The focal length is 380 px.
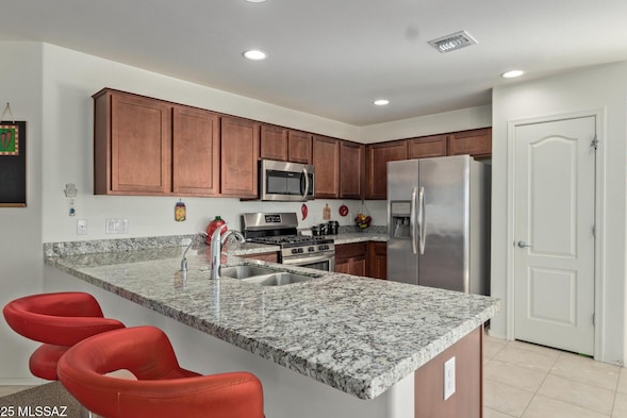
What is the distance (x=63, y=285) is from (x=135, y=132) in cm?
123

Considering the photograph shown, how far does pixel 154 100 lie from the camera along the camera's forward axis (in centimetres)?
303

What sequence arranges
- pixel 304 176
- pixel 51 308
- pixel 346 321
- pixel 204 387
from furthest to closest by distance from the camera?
pixel 304 176, pixel 51 308, pixel 346 321, pixel 204 387

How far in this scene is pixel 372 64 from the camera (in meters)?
3.05

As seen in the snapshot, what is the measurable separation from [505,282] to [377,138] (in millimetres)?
2613

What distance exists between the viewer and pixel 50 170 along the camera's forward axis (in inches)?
110

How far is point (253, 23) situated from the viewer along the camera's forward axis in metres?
2.38

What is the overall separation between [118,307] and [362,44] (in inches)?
92.5

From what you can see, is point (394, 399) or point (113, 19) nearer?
point (394, 399)

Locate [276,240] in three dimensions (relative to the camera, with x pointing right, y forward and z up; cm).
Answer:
(-38, 386, -33)

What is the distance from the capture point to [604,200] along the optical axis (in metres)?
3.08

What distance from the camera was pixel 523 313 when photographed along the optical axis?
3511mm

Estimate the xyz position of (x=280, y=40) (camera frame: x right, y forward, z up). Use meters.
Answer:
(-0.23, 2.63, 1.18)

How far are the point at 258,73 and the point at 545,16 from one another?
216 centimetres

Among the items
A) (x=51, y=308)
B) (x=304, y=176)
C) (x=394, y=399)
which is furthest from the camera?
(x=304, y=176)

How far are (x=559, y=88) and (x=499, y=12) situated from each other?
5.00 feet

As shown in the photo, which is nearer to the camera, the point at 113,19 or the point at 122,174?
the point at 113,19

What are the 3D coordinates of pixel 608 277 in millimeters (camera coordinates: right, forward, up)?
(2417, 3071, -558)

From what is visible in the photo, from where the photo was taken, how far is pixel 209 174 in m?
3.40

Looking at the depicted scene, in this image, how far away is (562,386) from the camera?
2.67 m

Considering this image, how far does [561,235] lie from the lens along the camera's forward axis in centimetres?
330

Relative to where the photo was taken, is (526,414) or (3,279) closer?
(526,414)

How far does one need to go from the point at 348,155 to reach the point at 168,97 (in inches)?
93.2
